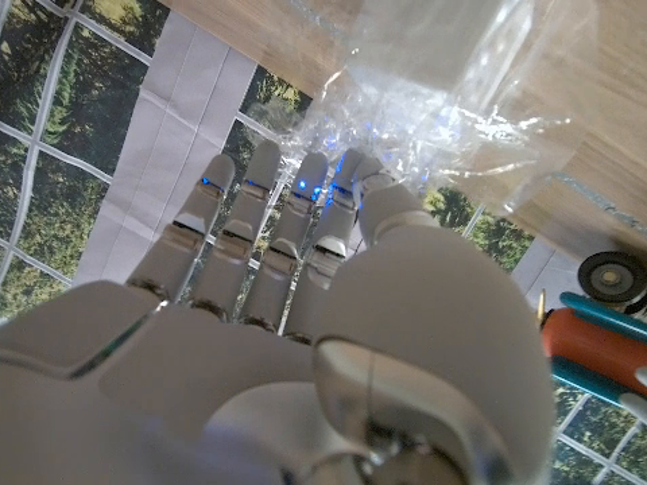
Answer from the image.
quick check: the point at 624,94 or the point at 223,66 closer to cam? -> point at 624,94
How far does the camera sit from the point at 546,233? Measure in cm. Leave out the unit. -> 50.8
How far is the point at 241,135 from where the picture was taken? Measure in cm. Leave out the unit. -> 50.7
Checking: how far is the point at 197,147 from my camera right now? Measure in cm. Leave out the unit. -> 50.4
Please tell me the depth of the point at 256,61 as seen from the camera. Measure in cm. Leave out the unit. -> 47.4
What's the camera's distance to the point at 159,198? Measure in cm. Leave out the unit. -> 51.4
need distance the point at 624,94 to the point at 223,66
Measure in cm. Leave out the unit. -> 48.8
